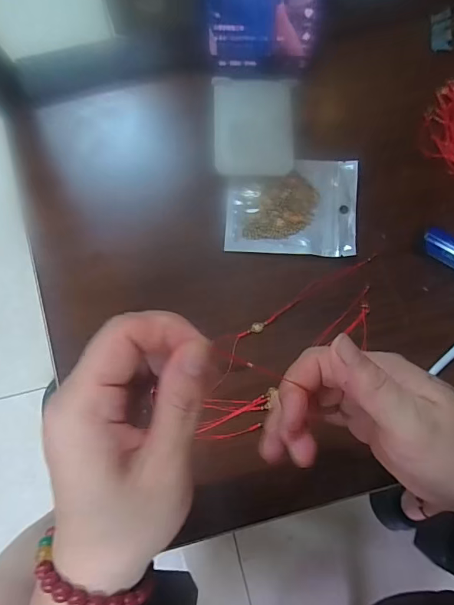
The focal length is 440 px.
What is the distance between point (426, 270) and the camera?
366mm

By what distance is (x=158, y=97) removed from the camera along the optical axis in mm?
415

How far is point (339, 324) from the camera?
353 millimetres

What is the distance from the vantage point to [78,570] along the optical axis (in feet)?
0.618

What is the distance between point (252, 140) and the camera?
0.384 meters

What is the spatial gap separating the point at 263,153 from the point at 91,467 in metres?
0.294

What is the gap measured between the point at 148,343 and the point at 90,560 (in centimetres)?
9.5

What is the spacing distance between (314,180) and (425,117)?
116 millimetres

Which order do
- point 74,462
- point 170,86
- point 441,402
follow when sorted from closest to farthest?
point 74,462 → point 441,402 → point 170,86

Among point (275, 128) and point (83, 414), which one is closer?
point (83, 414)

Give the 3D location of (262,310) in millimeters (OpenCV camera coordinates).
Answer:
(30, 7, 377)

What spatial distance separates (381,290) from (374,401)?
17.4 centimetres

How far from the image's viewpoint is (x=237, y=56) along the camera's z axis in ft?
1.083

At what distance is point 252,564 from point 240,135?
25.71 inches

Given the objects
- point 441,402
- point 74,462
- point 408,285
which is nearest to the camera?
point 74,462

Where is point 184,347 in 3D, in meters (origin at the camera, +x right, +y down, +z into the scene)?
(-0.019, 0.020, 0.200)

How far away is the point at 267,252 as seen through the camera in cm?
36.9

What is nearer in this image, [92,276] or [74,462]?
[74,462]

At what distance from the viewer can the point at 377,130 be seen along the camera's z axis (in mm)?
386

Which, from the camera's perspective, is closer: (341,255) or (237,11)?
(237,11)

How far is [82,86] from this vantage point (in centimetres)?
40.2

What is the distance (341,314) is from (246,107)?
0.627 ft

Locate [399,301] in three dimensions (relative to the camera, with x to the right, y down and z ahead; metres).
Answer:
(0.142, 0.000, 0.360)
